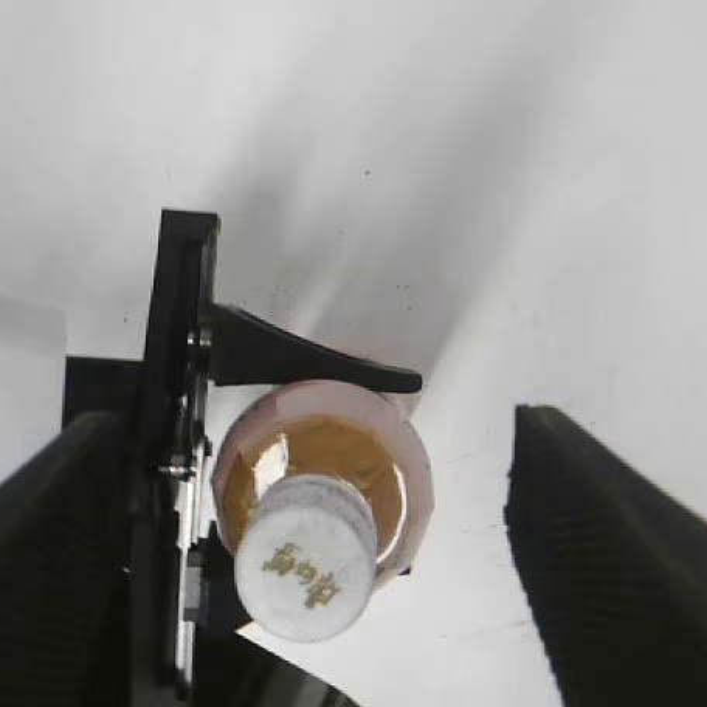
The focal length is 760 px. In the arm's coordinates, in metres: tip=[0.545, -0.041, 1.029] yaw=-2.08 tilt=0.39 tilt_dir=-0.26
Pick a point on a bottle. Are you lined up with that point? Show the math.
Bottle: pixel (362, 517)
Where the gripper would land: (349, 366)
Gap right in the image: about 0.006 m
Gap up in the image: about -0.022 m
Image right, in the arm's axes = (cos(yaw), sin(yaw)) = (cos(-2.08), sin(-2.08)) = (-0.487, -0.873)
Image up, in the arm's axes = (-sin(yaw), cos(yaw)) = (0.873, -0.487)
Move = gap right * image right + gap up * image up = 0.006 * (-0.487, -0.873) + (-0.022) * (0.873, -0.487) = (-0.022, 0.005) m
Goal = tip + move = (0.545, -0.041) + (-0.022, 0.005) = (0.523, -0.036) m
Length of the move = sqrt((-0.022)^2 + 0.005^2) = 0.023 m
Lined up (within 0.02 m)? 0.023 >= 0.02, so no
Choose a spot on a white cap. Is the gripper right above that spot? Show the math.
White cap: pixel (307, 552)
Where the gripper would land: (349, 366)
Gap right in the image: about -0.005 m
Gap up in the image: about -0.027 m
Image right, in the arm's axes = (cos(yaw), sin(yaw)) = (cos(-2.08), sin(-2.08)) = (-0.487, -0.873)
Image up, in the arm's axes = (-sin(yaw), cos(yaw)) = (0.873, -0.487)
Move = gap right * image right + gap up * image up = -0.005 * (-0.487, -0.873) + (-0.027) * (0.873, -0.487) = (-0.021, 0.018) m
Goal = tip + move = (0.545, -0.041) + (-0.021, 0.018) = (0.524, -0.023) m
Length of the move = sqrt((-0.021)^2 + 0.018^2) = 0.028 m
Lined up (within 0.02 m)? 0.028 >= 0.02, so no
